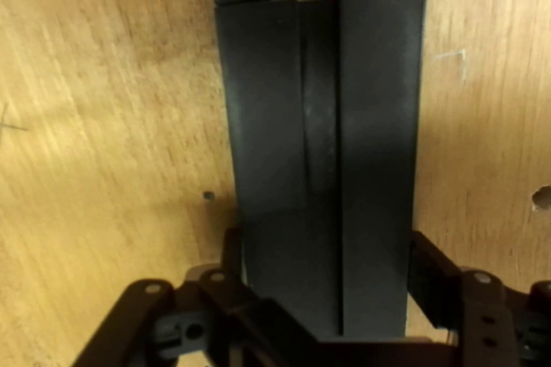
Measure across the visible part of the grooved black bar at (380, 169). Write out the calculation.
True size: about 2.6 cm
Edge pixels: (341, 169), (414, 169)
Apparent size = 414 - 341 = 73 px
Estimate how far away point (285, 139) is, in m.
0.140
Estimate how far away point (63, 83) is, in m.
0.147
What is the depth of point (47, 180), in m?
0.162
